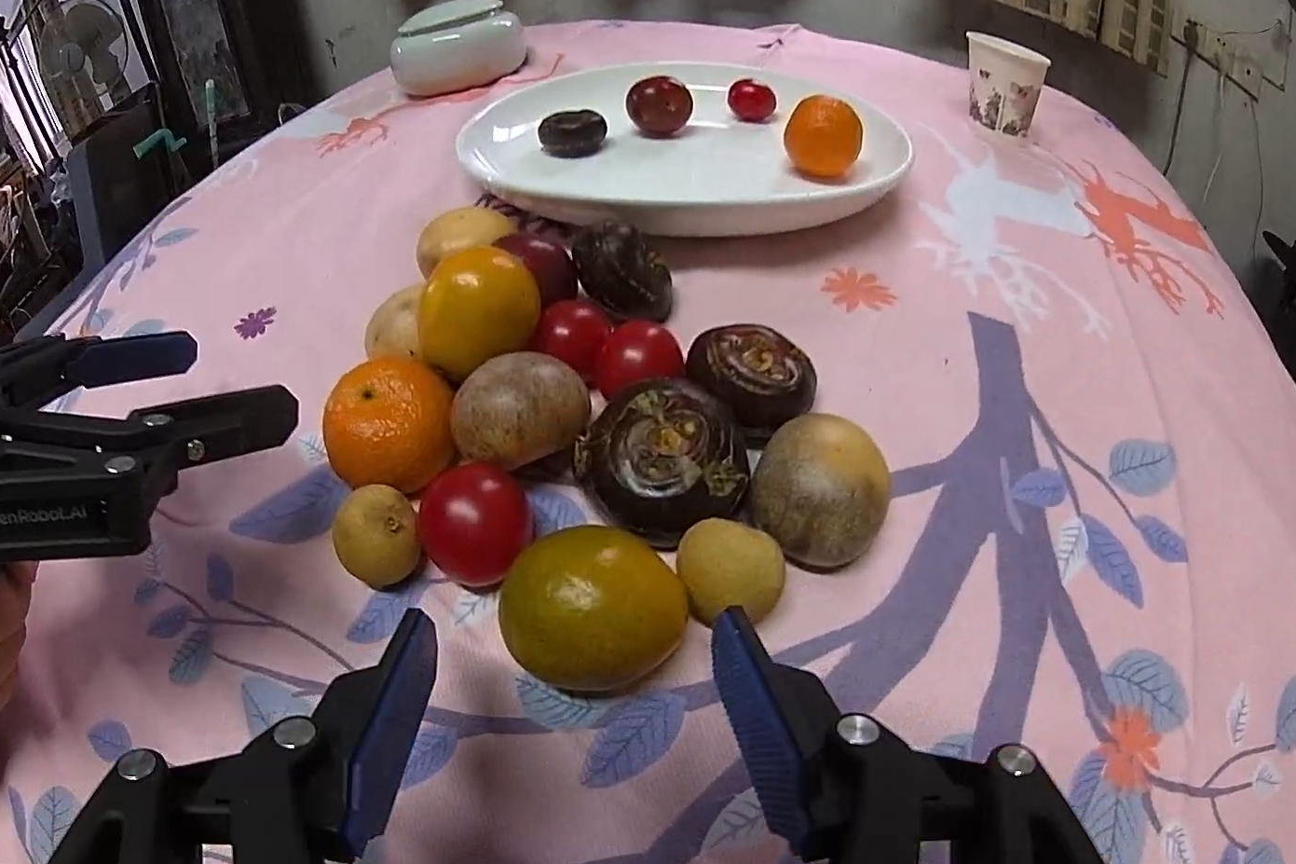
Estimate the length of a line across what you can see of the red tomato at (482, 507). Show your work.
Real size ≈ 3.1 cm
Endpoints: (439, 567), (508, 474)
Apparent size = √((508 − 439)² + (567 − 474)²) = 116 px
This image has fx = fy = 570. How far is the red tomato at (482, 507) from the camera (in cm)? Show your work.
Distance = focal length × real size ÷ apparent size = 570 × 3.1 ÷ 116 = 15.2 cm
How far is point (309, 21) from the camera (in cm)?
107.4
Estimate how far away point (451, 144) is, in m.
0.354
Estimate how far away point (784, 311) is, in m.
0.209
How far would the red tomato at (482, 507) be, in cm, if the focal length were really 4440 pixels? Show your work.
Distance = focal length × real size ÷ apparent size = 4440 × 3.1 ÷ 116 = 118.7 cm
